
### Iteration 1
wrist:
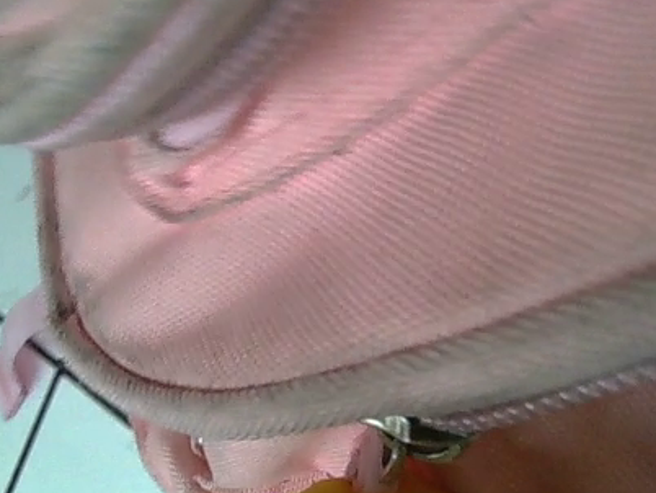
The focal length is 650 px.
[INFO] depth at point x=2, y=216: 11 inches

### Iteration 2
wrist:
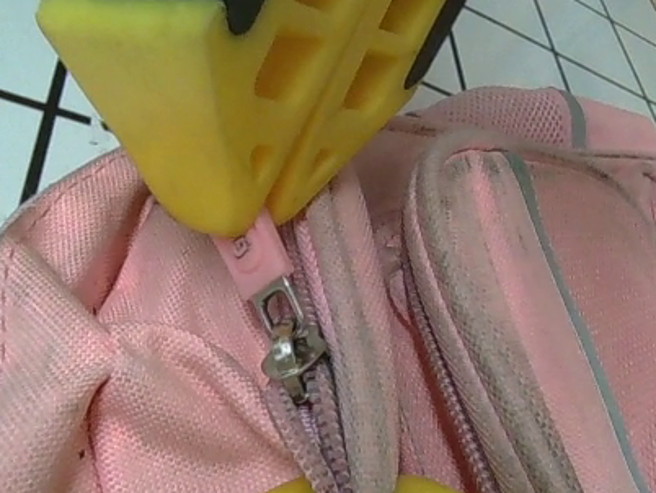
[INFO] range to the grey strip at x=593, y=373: 5 inches
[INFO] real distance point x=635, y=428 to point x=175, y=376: 4 inches

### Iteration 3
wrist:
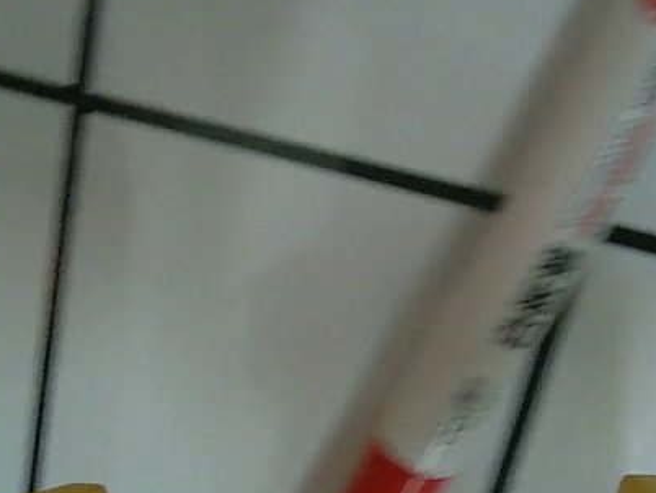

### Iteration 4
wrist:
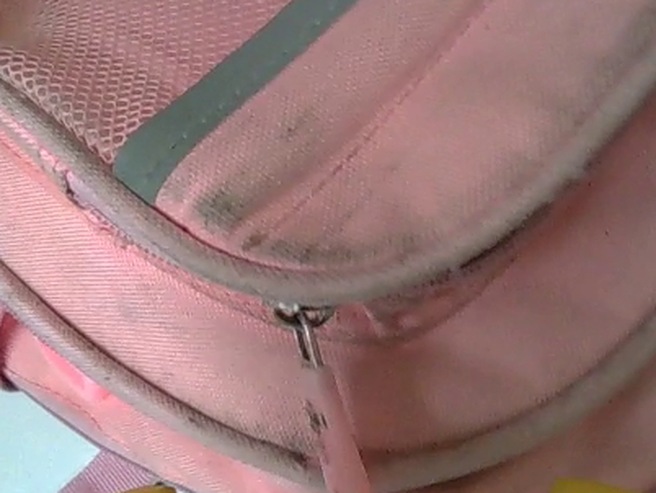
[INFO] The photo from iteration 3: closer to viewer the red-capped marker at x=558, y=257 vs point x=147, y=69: the red-capped marker at x=558, y=257
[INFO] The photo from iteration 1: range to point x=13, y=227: 11 inches
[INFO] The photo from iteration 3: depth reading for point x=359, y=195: 5 inches
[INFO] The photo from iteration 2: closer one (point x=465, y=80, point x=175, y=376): point x=175, y=376
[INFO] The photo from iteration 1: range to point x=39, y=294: 10 inches
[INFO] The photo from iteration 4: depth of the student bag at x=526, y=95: 4 inches
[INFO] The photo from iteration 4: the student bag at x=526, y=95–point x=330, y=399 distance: 2 inches
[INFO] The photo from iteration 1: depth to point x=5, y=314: 11 inches
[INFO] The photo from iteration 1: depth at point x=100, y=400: 9 inches
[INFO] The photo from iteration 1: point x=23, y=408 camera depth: 10 inches
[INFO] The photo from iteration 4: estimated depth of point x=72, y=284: 6 inches
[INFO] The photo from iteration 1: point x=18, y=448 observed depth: 10 inches
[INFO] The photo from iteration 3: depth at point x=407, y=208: 5 inches
